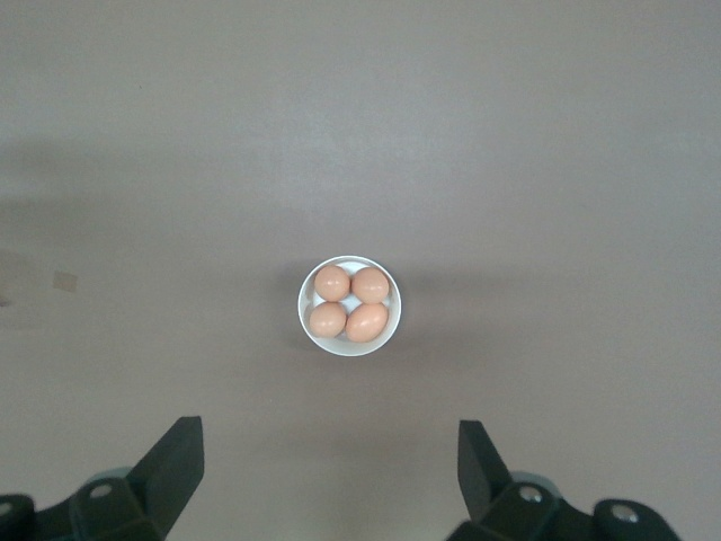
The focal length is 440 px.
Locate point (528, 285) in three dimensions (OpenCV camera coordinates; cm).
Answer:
(20.7, 1.7, 54.4)

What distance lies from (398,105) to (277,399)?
1.310 feet

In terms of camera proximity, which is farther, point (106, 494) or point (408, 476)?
point (408, 476)

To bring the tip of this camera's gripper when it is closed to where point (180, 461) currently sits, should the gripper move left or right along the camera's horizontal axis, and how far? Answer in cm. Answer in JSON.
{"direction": "left", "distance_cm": 4.5}

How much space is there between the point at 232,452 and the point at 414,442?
9.60 inches

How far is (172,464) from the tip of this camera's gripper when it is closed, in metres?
0.059

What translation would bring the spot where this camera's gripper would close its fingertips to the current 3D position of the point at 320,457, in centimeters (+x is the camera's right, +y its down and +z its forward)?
(-4.7, 18.8, 41.9)

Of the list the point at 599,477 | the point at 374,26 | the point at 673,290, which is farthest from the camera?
the point at 599,477

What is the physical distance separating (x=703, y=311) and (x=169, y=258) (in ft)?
2.221

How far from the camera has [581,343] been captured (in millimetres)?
554

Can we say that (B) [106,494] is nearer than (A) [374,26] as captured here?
Yes

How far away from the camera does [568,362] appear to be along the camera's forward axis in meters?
0.558

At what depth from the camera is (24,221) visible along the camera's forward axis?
54.0cm

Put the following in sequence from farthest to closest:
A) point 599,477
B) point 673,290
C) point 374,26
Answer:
point 599,477 → point 673,290 → point 374,26

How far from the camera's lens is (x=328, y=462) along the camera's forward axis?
0.584m

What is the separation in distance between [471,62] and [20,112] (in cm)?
54.0

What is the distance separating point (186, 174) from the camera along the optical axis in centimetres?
52.9

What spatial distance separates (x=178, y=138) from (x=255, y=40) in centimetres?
14.7

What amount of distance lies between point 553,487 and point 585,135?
459 mm

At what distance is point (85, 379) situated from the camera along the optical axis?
22.47 inches

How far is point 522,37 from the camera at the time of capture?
49.9 centimetres

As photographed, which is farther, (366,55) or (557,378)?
(557,378)

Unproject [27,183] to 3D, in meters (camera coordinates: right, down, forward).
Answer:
(-0.414, -0.110, 0.533)

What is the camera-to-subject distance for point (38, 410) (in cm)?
57.8

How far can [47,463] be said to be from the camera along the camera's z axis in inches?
23.18

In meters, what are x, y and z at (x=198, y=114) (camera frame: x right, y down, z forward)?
(-0.196, -0.188, 0.518)

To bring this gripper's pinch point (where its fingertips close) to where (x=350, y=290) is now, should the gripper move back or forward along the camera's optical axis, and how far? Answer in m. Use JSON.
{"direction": "forward", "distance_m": 0.360}
